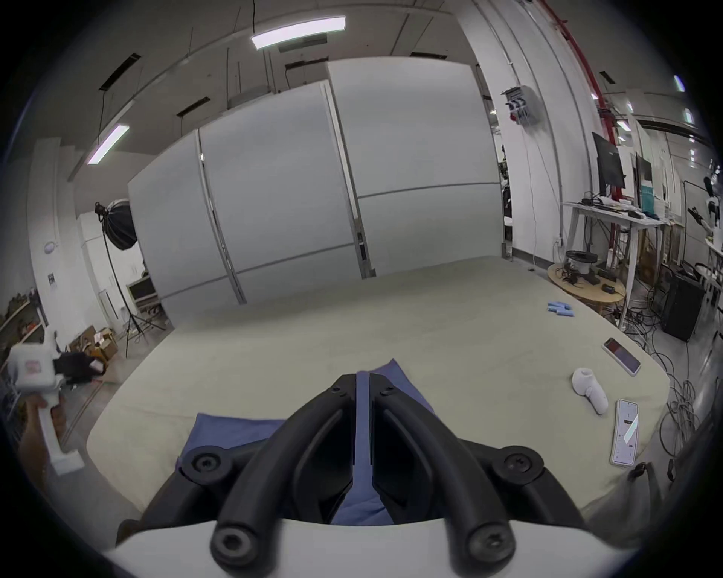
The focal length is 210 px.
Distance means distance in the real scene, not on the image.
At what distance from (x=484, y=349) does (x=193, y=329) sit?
4.401 ft

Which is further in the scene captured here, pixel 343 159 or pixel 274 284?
pixel 274 284

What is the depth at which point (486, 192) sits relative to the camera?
1389 millimetres

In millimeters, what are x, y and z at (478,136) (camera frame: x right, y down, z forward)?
(905, -1183, 1212)

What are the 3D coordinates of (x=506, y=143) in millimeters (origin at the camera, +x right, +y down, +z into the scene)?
(1586, -1596, 1620)

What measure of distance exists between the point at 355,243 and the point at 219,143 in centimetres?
128.4

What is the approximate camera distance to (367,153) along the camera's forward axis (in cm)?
122.9

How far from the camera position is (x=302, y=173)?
125.7cm

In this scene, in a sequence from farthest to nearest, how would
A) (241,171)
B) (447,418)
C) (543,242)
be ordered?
(543,242) → (241,171) → (447,418)

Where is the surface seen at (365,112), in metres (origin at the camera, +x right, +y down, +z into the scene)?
(0.029, -1.184, 1.112)

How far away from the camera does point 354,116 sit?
3.669 ft

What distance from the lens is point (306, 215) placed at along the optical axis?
1.369 m

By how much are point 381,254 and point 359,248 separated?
0.531 feet

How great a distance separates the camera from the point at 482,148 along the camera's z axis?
125.1 centimetres

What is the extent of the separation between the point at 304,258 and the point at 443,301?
1042 millimetres

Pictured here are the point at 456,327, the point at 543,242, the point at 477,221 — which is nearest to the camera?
the point at 456,327

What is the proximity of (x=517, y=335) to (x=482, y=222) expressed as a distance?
1286 millimetres

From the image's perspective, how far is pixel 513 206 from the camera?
6.311ft

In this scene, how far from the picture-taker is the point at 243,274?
146.9cm

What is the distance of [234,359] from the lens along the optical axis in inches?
25.99

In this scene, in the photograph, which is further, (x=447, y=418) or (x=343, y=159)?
(x=343, y=159)

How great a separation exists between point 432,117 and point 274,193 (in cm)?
124.3
